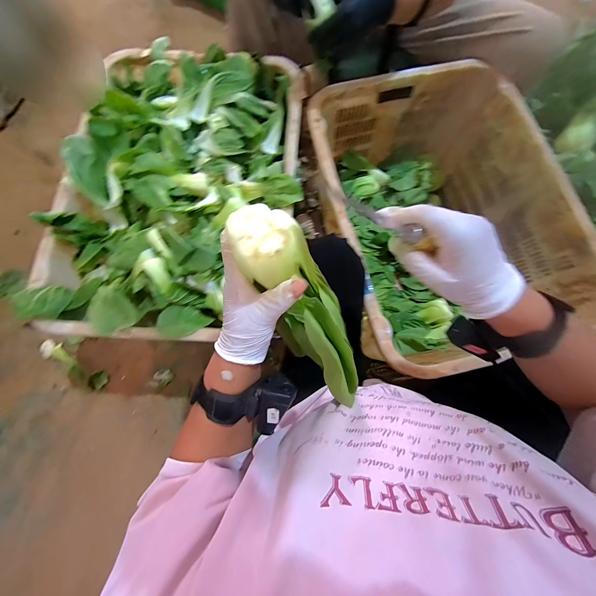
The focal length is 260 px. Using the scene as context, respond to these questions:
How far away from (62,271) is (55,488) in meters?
0.66

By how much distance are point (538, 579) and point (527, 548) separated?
0.02 meters

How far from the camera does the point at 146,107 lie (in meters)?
0.56

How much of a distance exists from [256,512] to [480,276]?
0.27 m

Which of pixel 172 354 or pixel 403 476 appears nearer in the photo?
pixel 403 476

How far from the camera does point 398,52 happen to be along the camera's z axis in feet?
2.36

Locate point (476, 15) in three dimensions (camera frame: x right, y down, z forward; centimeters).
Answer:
(40.9, -64.6, 60.0)

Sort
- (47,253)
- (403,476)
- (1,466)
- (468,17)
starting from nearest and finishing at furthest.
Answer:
(403,476), (47,253), (468,17), (1,466)

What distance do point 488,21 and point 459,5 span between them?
0.247 feet

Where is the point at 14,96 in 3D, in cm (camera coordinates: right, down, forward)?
(-105.1, -74.6, 97.4)

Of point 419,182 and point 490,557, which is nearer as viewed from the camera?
point 490,557

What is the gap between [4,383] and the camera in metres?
0.80

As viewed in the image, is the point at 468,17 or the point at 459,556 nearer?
the point at 459,556

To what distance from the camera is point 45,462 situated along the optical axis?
2.344 ft

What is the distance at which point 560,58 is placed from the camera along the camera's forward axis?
2.126 feet

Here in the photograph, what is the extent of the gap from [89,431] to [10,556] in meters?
0.35

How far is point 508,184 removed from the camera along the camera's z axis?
2.145 feet

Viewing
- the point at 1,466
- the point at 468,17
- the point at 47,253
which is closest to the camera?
the point at 47,253

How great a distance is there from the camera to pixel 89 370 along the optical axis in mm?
768

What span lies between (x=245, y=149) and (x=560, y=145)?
0.73m

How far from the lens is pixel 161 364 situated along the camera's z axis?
835 mm

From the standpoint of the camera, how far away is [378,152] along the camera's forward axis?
818 millimetres

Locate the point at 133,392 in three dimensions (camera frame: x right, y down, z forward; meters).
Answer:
(-0.501, 0.289, 0.799)
